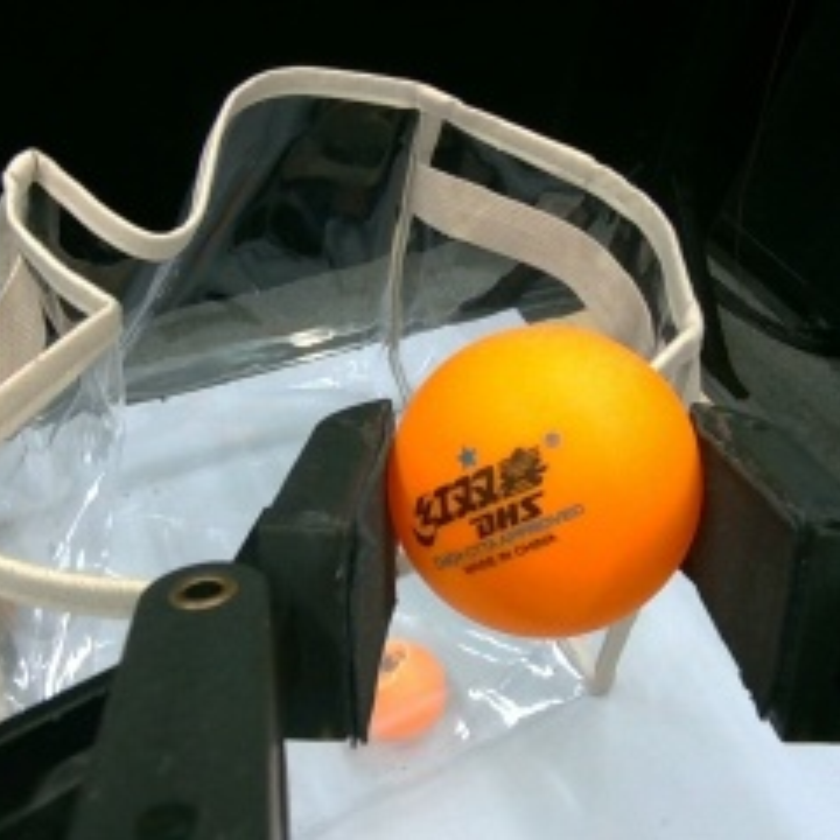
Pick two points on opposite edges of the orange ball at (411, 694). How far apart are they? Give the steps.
Real span ~ 4.1 cm
Endpoints: (403, 740), (420, 644)
Span in pixels = sqrt((420 - 403)**2 + (740 - 644)**2) = 97 px
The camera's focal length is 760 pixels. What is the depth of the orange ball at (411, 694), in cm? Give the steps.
Depth = focal length * real span / span in pixels = 760 * 4.1 / 97 = 32.1 cm
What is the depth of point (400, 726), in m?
0.320
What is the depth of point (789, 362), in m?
1.549
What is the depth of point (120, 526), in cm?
39.1
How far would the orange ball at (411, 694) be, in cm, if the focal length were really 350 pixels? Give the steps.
Depth = focal length * real span / span in pixels = 350 * 4.1 / 97 = 14.8 cm
